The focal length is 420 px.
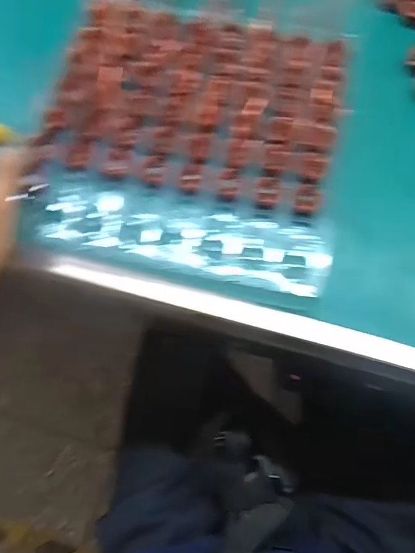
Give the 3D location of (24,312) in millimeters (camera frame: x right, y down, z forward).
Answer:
(-466, 97, 1107)

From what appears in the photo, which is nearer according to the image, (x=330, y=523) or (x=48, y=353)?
(x=330, y=523)

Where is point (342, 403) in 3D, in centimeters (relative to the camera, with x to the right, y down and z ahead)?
(18.5, 17.4, 55.0)

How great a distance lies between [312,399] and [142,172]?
38.1 cm

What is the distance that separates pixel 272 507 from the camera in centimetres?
37.7

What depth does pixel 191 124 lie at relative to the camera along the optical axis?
39.4cm

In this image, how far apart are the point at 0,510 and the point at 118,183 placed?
90.2cm

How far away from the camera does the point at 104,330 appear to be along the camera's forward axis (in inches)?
45.88

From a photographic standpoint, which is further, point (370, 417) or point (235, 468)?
point (370, 417)

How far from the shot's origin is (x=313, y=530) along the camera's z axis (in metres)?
0.389

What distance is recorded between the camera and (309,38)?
0.419 metres

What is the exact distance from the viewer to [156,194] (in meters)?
0.377

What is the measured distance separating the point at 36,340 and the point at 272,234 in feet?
2.941

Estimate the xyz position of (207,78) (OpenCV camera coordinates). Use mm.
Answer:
(1, -179, 405)

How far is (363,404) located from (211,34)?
1.509ft

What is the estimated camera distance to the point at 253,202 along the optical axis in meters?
0.365

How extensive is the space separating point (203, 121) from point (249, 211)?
96 millimetres

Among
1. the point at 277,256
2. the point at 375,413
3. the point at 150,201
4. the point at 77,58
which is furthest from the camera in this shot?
the point at 375,413

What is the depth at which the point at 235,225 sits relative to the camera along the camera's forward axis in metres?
0.357

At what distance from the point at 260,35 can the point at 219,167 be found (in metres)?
0.144

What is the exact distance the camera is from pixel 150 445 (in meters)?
0.498

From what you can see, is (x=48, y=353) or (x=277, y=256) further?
(x=48, y=353)

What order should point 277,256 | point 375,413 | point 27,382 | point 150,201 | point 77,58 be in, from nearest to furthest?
point 277,256 → point 150,201 → point 77,58 → point 375,413 → point 27,382
